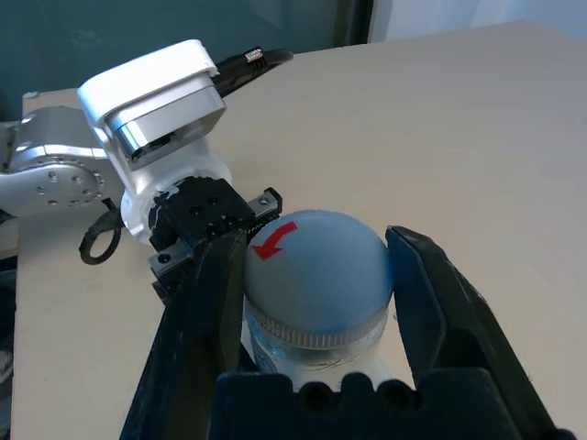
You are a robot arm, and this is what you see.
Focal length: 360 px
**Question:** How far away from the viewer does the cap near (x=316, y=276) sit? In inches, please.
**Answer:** approximately 4.4 in

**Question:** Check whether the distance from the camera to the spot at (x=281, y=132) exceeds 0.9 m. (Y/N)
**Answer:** N

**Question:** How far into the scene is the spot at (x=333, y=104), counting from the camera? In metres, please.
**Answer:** approximately 0.578 m

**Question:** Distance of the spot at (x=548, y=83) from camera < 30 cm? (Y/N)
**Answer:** N

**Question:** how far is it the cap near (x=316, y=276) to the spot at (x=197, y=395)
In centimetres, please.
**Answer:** approximately 5.0 cm

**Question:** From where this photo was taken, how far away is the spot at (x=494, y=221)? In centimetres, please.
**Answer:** approximately 39.7 cm

